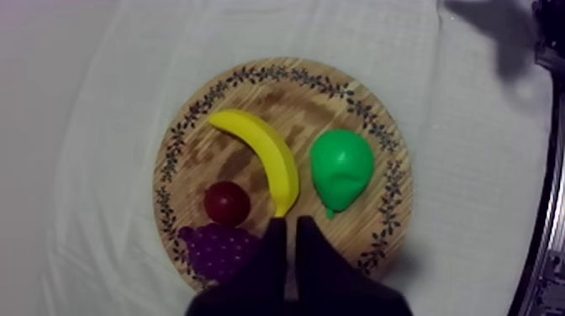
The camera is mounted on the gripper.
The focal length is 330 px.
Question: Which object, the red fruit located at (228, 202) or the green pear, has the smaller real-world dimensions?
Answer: The red fruit.

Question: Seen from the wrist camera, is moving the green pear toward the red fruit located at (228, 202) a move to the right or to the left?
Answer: Left.

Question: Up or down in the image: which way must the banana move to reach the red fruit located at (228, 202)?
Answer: Down.

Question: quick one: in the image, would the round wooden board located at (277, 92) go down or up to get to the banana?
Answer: Down.

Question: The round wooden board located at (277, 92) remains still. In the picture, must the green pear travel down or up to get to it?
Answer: Up.

